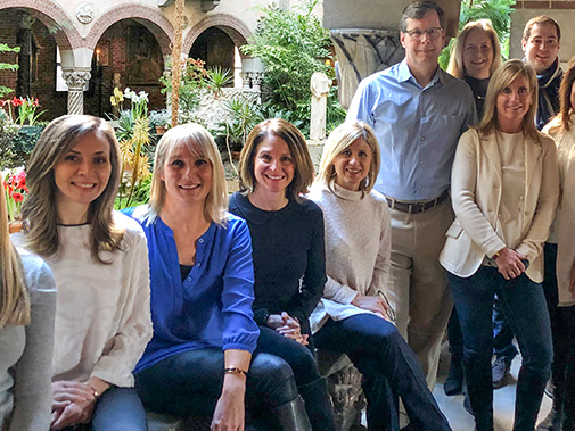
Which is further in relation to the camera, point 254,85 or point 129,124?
point 254,85

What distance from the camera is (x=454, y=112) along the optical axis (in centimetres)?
311

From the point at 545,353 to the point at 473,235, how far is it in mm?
457

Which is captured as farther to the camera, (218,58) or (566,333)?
(218,58)

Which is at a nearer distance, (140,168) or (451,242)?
(451,242)

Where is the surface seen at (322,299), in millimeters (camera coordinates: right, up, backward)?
(111, -262, -2806)

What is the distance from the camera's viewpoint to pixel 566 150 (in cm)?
304

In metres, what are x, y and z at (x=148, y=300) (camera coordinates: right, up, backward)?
(-0.33, -0.21, -2.23)

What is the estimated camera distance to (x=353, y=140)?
9.31ft

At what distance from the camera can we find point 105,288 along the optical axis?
214 centimetres

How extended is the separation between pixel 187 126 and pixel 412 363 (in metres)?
0.98

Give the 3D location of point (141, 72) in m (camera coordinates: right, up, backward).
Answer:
(-2.85, 2.84, -18.19)

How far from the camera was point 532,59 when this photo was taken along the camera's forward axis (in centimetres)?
360

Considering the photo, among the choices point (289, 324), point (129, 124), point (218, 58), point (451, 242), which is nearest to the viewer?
point (289, 324)

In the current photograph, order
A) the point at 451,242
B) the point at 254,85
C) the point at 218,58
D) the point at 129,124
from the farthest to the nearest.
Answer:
the point at 218,58 > the point at 254,85 > the point at 129,124 > the point at 451,242

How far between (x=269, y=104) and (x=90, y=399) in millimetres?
10624

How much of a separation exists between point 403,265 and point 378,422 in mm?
738

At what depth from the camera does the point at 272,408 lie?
2.27 meters

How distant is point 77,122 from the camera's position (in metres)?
2.11

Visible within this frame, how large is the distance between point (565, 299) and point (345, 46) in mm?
1794

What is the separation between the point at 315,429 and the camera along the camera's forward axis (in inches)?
94.5

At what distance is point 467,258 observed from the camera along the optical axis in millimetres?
2948

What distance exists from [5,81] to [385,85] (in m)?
14.7
